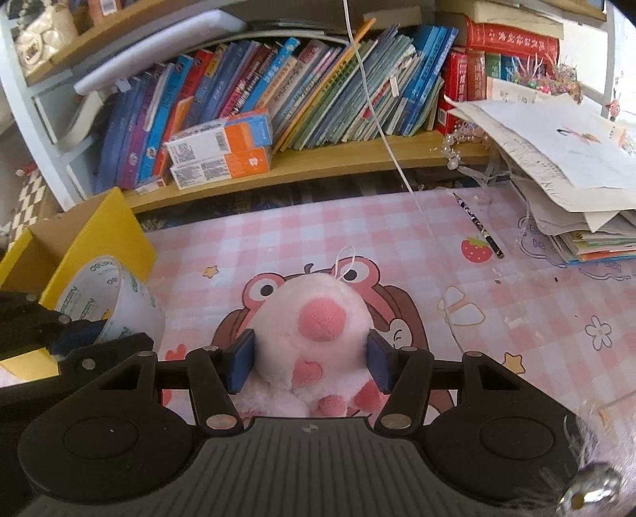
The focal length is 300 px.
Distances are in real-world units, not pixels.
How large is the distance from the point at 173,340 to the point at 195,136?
0.26 metres

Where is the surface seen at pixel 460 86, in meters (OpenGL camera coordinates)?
(0.226, 0.266, -0.340)

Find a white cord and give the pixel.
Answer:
(386, 144)

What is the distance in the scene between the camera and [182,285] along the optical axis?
328mm

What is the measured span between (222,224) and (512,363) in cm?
37.9

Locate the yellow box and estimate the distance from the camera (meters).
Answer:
(99,239), 0.260 meters

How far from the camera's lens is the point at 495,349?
0.21 m

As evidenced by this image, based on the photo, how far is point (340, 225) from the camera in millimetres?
355

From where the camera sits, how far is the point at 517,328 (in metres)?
0.22

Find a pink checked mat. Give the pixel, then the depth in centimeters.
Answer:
(398, 239), 32.4 centimeters

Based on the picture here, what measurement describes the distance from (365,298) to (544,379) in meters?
0.19

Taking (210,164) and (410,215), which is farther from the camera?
(210,164)

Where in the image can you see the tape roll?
[107,302]

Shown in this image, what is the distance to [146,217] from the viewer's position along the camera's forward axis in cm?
47.9

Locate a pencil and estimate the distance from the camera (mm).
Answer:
[478, 226], 310 mm

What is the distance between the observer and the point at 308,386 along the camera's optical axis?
0.378 feet

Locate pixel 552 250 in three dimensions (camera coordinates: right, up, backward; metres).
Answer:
(0.294, 0.018, -0.267)

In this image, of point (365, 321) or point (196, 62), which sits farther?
point (196, 62)

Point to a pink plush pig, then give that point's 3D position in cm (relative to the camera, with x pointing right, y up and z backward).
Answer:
(314, 318), at (0.2, -2.1, -11.6)

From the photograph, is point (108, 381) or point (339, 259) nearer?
point (108, 381)

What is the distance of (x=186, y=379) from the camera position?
0.08m

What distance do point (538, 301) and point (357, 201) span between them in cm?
25.7

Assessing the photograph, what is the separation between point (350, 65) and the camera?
33.9 centimetres
